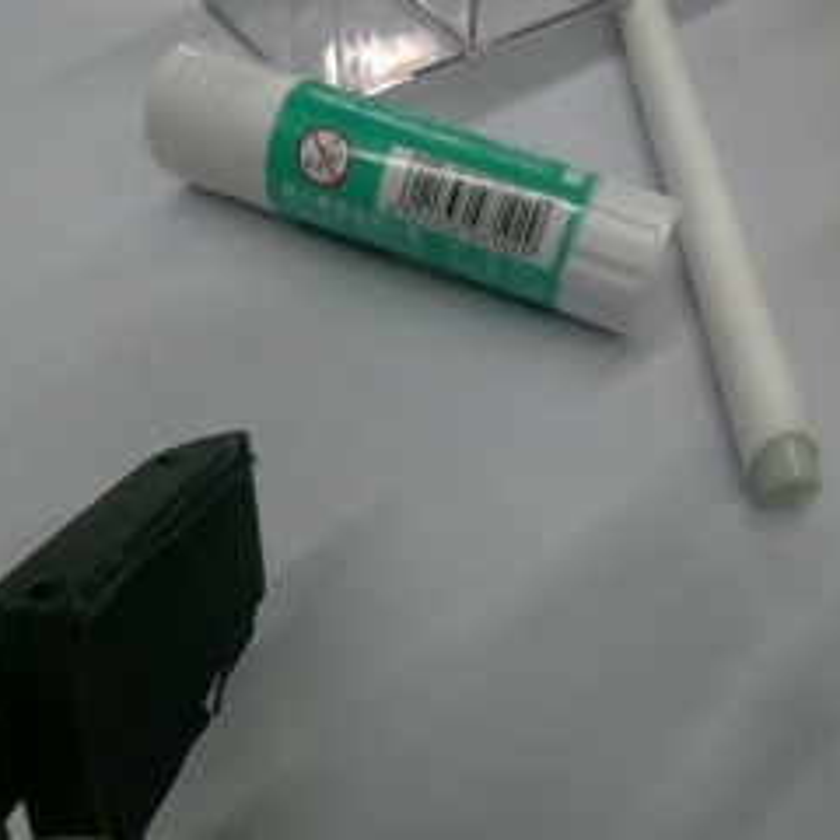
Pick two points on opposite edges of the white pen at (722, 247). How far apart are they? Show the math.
Real size ≈ 1.2 cm
Edge pixels: (685, 258), (745, 241)
Size in the image = sqrt((745 - 685)^2 + (258 - 241)^2) = 62 px
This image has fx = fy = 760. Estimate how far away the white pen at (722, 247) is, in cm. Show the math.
Distance = focal length * real size / size in the image = 760 * 1.2 / 62 = 14.7 cm
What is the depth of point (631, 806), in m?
0.10
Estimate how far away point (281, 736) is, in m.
0.10
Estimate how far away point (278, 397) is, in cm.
13.0
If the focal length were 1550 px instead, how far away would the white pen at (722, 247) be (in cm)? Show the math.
Distance = focal length * real size / size in the image = 1550 * 1.2 / 62 = 30.0 cm
